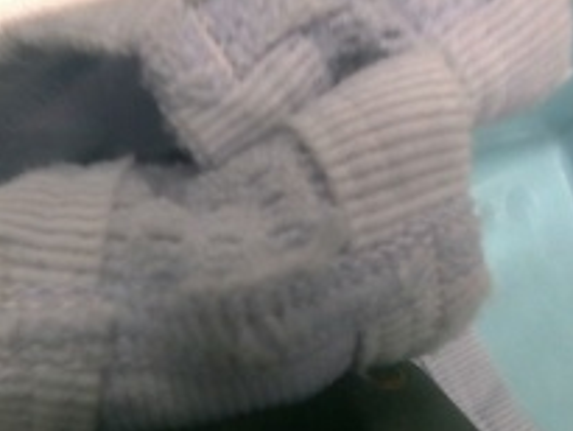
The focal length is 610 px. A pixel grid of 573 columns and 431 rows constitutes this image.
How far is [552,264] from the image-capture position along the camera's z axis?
0.13 metres

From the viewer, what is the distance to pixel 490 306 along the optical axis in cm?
13.1

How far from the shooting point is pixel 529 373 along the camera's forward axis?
5.06 inches

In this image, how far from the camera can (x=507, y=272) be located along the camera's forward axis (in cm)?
13.3

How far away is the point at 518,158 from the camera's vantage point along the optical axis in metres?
0.14

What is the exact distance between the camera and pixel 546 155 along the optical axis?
0.14 meters

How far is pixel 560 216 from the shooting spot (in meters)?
0.14

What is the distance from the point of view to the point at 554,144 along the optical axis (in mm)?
140
